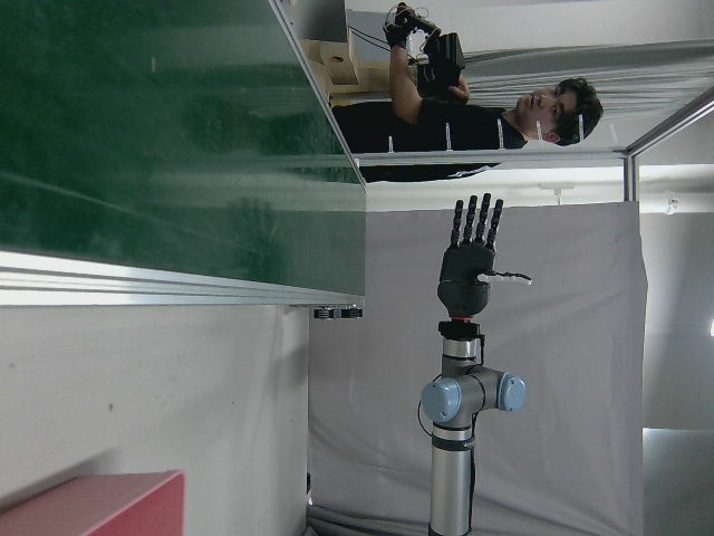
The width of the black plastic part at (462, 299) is 10.2 cm.
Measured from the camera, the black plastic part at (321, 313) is 117.9 cm away.
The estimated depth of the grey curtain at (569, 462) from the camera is 140.2 cm.
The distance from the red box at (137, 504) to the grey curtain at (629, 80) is 253.4 cm.
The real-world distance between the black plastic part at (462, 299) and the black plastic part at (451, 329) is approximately 6.9 cm.
